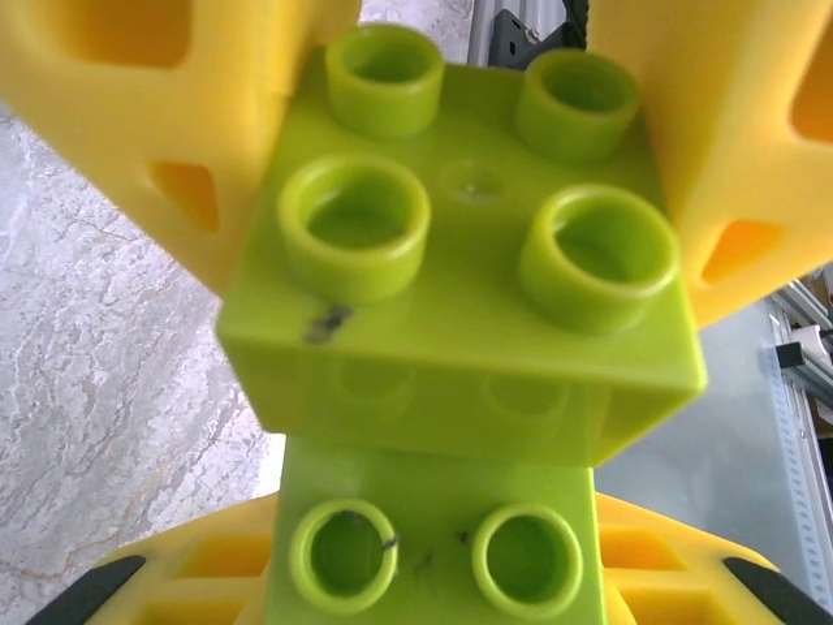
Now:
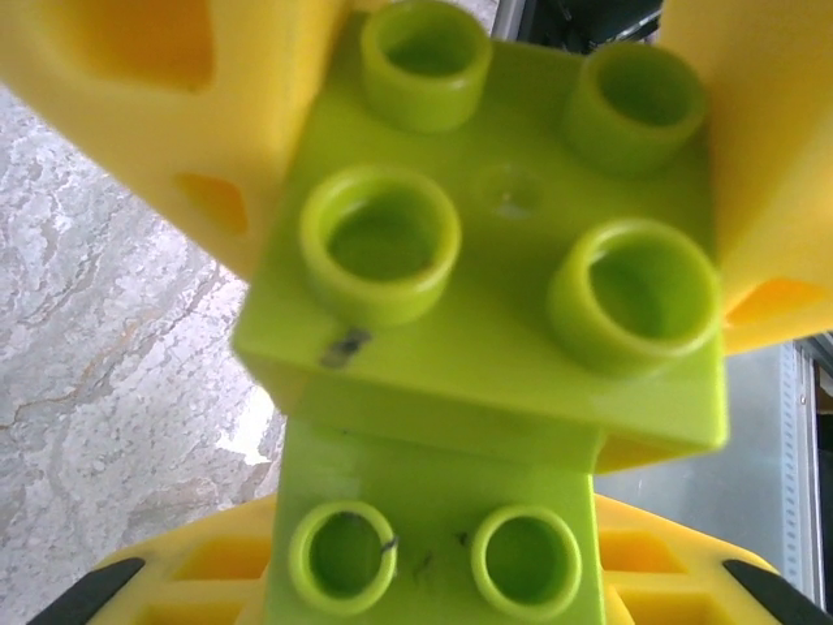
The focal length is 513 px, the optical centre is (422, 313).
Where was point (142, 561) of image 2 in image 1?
on the gripper
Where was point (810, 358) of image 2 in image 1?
[802, 391]
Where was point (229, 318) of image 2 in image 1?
[249, 440]
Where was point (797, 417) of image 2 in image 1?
[800, 452]
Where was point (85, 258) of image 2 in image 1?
[120, 406]
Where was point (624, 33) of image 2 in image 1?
hidden
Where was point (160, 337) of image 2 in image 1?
[190, 469]
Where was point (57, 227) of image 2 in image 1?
[95, 381]
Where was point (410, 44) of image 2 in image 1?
moved
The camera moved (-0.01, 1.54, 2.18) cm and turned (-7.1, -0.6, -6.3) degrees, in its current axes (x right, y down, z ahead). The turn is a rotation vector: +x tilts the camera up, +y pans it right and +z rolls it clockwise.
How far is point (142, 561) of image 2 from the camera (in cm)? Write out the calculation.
Same point in image 1: it moves with the camera, so can't triangulate
Depth by eye ~ 6.2 cm
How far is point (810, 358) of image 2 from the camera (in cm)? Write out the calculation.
Same point in image 1: (802, 391)
Lens distortion: small
With the camera's turn undone = (802, 391) rotated by (7.1, 0.6, 6.3) degrees = (797, 368)
Parallax in x = 797 - 810 = -13 px
Pixels from centre = 797 - 422 = 375 px
Depth = (focal length * move right - pixels from centre * move ahead) / parallax = (513 * (-0.01) - 375 * 2.18) / (-13) = (-5.13 - 817.5) / (-13) = -822.63 / (-13) = 63.3 cm
